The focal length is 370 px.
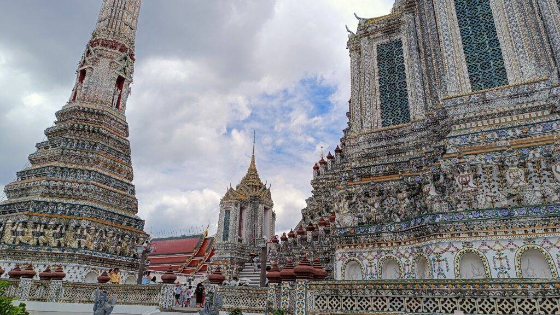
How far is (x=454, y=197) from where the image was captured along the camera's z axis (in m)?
8.39

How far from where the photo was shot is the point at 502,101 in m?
10.1

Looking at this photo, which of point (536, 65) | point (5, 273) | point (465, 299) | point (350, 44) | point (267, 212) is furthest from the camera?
point (267, 212)

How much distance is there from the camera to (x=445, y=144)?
31.7 feet

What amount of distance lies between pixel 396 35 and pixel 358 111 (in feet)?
12.3

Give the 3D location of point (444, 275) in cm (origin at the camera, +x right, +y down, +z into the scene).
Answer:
(346, 247, 773)

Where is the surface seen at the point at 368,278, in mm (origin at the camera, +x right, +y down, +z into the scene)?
(2247, 3082, 9375)

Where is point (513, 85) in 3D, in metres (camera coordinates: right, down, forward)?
(6.45, -1.99, 10.19)

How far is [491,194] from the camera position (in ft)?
26.8

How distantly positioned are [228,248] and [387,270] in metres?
16.3

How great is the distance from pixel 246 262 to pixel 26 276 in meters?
15.1

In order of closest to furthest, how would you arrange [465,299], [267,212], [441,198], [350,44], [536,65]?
[465,299]
[441,198]
[536,65]
[350,44]
[267,212]

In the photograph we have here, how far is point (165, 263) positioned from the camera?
28.2 m

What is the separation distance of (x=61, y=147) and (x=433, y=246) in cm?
1565

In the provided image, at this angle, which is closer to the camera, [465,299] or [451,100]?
[465,299]

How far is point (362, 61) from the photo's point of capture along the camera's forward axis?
1538 cm

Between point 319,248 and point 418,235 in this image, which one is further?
point 319,248

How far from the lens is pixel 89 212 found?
14.9 metres

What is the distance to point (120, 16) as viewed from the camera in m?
21.4

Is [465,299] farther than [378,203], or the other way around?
[378,203]

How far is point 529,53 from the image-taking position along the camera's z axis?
10.6 meters

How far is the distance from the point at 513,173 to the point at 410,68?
7.07 meters

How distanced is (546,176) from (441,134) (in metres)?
3.32
